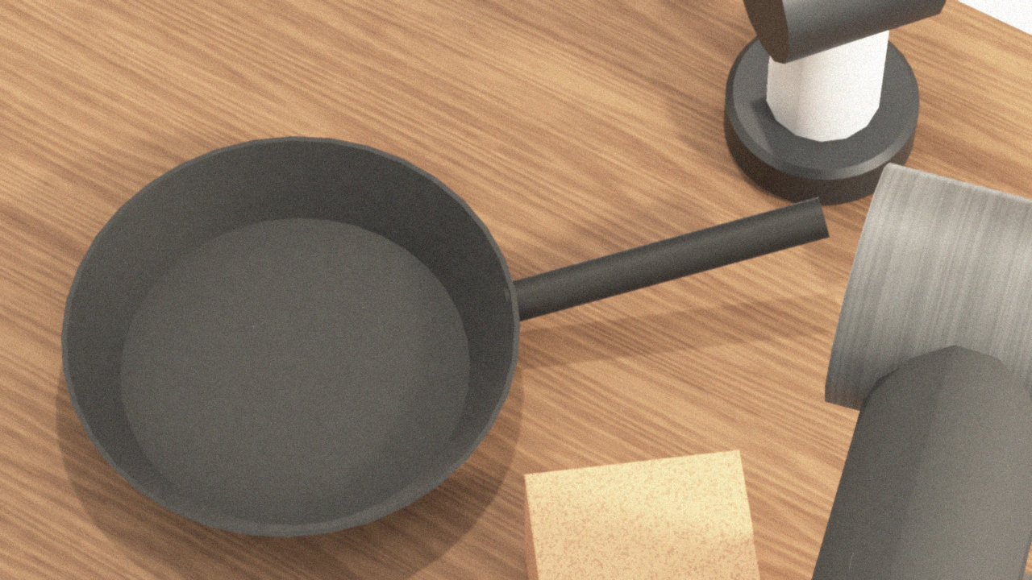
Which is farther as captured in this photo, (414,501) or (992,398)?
(414,501)

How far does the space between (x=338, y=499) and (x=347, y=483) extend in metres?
0.01

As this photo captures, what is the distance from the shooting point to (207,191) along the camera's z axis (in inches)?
82.21

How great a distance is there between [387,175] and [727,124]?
0.621 ft

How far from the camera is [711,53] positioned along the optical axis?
2.16m

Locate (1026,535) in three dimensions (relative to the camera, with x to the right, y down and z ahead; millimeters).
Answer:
(201, 97, 1528)

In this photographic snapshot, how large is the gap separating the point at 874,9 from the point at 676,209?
19.4 centimetres

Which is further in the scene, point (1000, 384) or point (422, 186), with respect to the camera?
point (422, 186)

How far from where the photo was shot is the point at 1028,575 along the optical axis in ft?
6.08

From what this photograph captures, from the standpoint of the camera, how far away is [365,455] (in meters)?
2.04

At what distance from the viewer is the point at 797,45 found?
1975 millimetres

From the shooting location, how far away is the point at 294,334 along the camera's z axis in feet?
6.80

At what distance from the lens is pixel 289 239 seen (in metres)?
2.10

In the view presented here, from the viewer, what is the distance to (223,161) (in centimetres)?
208.4

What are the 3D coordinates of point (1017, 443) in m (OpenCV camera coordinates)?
(0.196, 0.060, 1.517)

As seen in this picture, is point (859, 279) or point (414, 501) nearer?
point (859, 279)

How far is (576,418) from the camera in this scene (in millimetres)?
2050

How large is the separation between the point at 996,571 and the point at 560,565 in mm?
430

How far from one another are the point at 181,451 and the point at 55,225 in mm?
160

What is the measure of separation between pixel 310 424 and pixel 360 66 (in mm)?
228

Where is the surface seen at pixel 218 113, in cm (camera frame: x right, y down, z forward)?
(-16.5, -9.8, 214.7)
